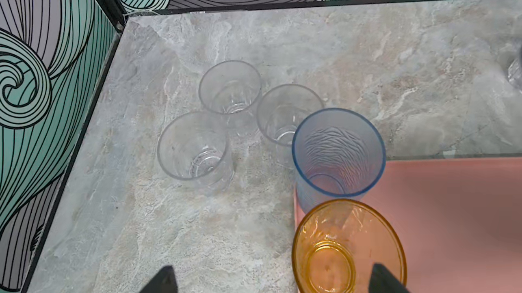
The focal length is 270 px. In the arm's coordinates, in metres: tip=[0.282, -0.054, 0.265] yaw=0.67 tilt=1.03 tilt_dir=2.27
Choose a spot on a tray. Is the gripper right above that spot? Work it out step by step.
Tray: at (493, 225)
Spot straight below the gripper: (286, 291)
Offset right in the picture ≈ 0.257 m
Offset up in the picture ≈ 0.064 m
Picture right, in the arm's axes = (cos(yaw), sin(yaw)) = (cos(0.67), sin(0.67)) = (0.784, 0.621)
Picture up, in the arm's axes = (-sin(yaw), cos(yaw)) = (-0.621, 0.784)
Move = offset right × picture right + offset up × picture up = 0.257 × (0.784, 0.621) + 0.064 × (-0.621, 0.784) = (0.162, 0.210) m
Goal = tip + move = (0.282, -0.054) + (0.162, 0.210) = (0.444, 0.156) m
Distance to move = √(0.162² + 0.210²) = 0.265 m
Lined up (within 0.02 m)? 0.265 ≥ 0.02, so no
